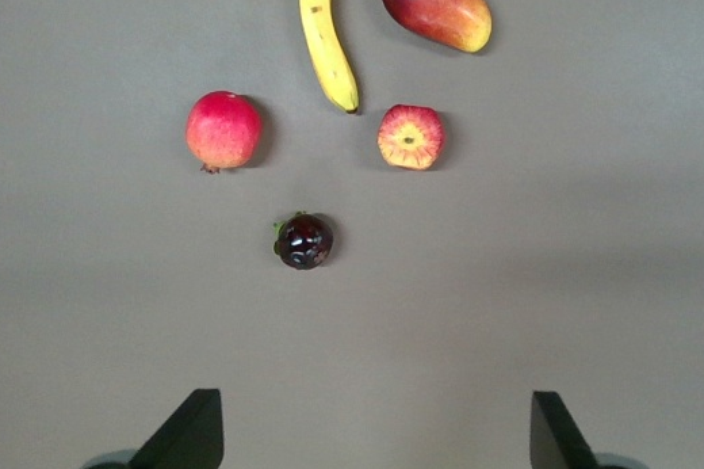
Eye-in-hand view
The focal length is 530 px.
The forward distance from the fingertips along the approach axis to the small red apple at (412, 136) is 360 mm.
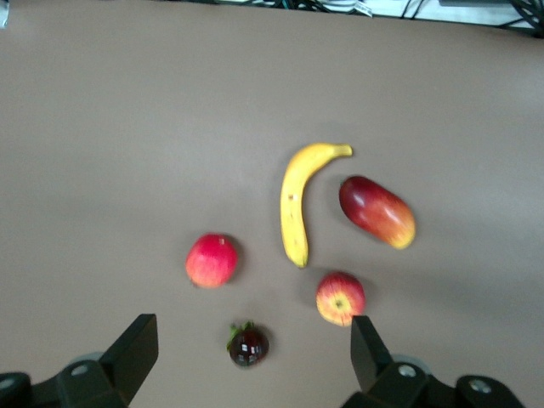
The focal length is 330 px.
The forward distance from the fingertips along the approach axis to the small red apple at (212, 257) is 309 mm.
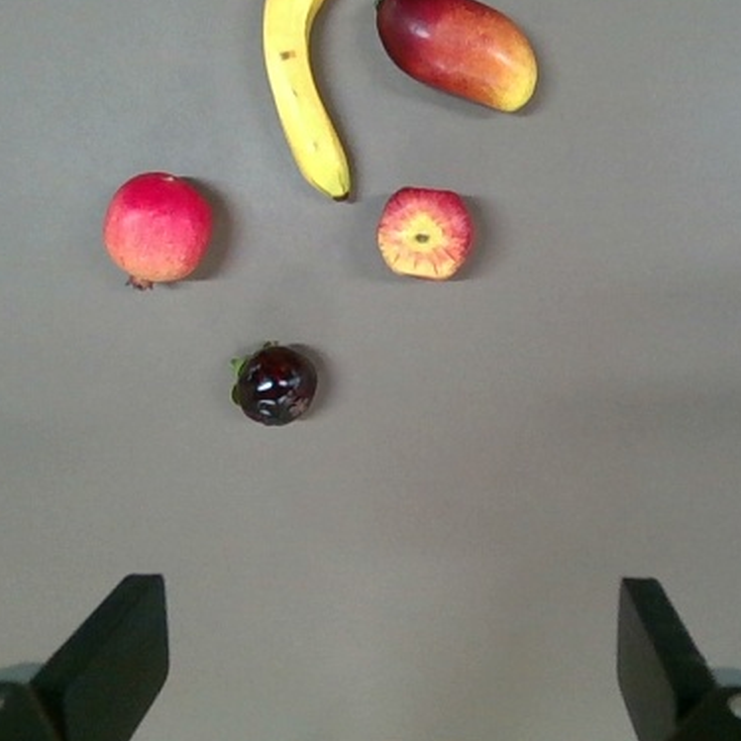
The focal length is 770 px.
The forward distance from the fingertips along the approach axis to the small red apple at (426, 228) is 372 mm.
